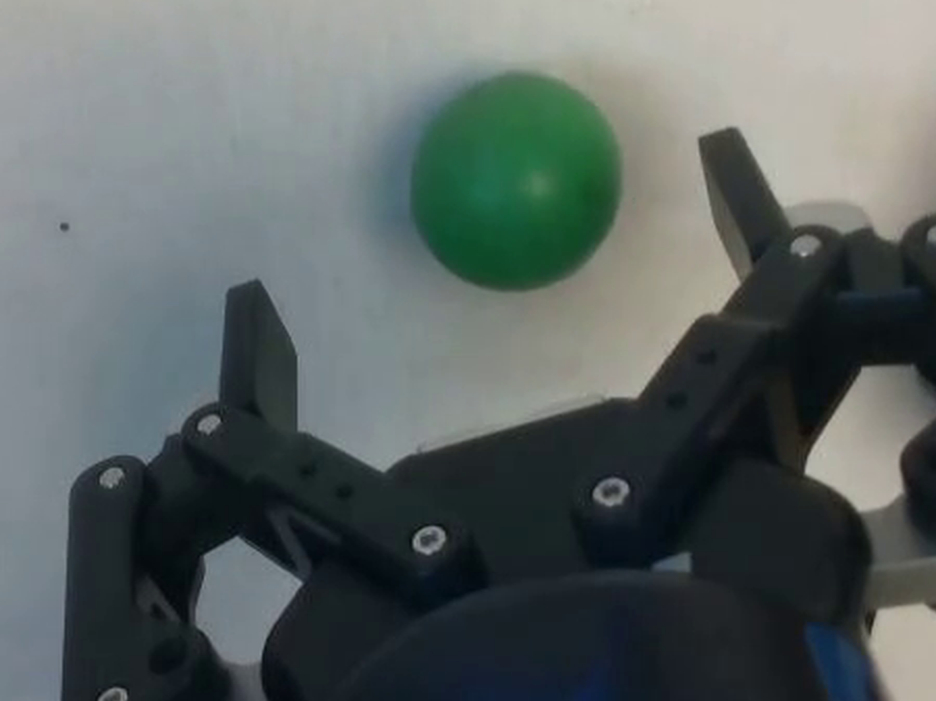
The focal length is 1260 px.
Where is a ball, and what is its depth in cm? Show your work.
Pixel: (516, 177)
Opposite edges: (515, 71), (515, 290)
Span in the image = 290 - 71 = 219 px
True span: about 4.3 cm
Depth = focal length * true span / span in the image = 1260 * 4.3 / 219 = 24.7 cm
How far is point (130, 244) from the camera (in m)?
0.302
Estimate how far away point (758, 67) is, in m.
0.267
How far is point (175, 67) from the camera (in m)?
0.273
